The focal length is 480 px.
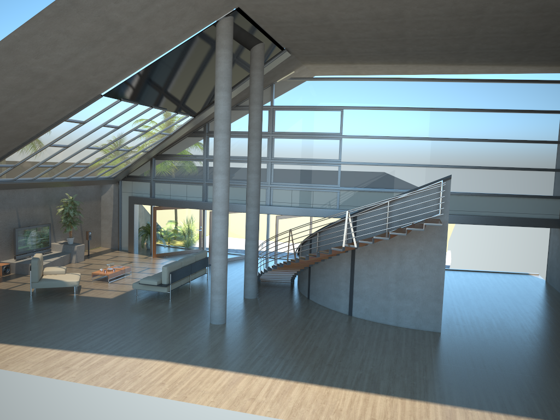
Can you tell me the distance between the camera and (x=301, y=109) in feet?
54.8

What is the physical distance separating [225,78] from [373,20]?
371cm

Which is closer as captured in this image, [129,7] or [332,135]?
[129,7]

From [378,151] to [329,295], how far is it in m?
5.90

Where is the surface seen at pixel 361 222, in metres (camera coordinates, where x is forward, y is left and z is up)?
(11.87, -2.00, -0.30)

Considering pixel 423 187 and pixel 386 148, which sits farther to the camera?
pixel 386 148

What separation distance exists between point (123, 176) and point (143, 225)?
319 cm

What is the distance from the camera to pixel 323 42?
1340 centimetres

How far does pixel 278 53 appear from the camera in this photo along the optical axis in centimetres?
1420

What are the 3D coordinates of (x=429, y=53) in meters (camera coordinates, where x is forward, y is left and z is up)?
(14.18, -4.36, 4.58)

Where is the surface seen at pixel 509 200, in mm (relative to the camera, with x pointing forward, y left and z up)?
(16043, -7589, 298)

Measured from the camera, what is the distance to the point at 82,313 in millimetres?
11731

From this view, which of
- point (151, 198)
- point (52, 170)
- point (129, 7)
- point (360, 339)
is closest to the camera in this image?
point (129, 7)

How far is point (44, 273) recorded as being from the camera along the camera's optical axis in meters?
13.6

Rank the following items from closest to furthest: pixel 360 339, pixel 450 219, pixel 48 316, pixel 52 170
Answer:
pixel 360 339, pixel 48 316, pixel 52 170, pixel 450 219

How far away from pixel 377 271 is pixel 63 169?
10.3 m

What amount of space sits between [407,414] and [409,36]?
9226 mm

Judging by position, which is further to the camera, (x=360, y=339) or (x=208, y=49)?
(x=208, y=49)

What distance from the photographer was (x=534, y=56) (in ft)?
46.4

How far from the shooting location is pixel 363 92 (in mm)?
16282

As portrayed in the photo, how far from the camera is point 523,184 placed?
1600 centimetres

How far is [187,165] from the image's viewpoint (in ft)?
59.9

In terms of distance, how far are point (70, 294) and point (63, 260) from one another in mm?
3826
